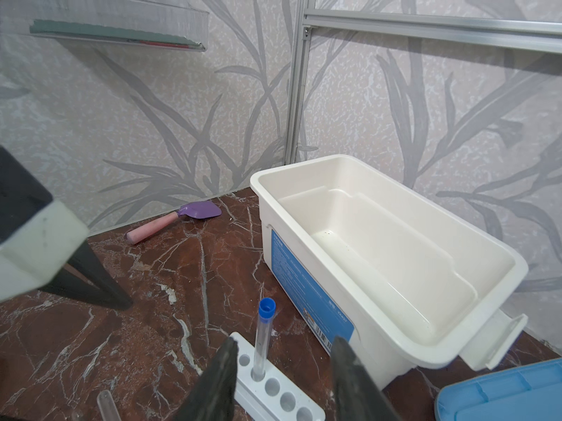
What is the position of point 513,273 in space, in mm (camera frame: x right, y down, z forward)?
(265, 67, 269)

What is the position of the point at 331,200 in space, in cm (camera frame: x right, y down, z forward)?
(10.9, -2.0, 52.1)

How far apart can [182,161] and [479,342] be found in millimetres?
648

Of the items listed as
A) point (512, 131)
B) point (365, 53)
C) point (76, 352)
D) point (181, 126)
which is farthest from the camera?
point (181, 126)

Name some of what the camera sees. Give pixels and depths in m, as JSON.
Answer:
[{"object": "rack", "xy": [273, 389], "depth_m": 0.275}]

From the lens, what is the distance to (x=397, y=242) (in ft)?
1.398

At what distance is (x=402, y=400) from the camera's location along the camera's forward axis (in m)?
0.316

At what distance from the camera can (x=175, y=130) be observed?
0.579 meters

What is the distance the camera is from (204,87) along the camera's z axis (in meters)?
0.572

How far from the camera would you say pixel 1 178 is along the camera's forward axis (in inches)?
3.42

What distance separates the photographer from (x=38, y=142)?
445 mm

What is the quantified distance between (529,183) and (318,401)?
45.8cm

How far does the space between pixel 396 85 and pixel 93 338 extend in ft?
2.257

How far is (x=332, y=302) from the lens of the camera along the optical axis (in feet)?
0.948

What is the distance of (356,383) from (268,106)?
714 millimetres

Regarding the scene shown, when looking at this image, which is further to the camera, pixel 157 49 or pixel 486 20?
pixel 157 49

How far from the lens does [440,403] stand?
1.002ft

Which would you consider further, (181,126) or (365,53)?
(181,126)
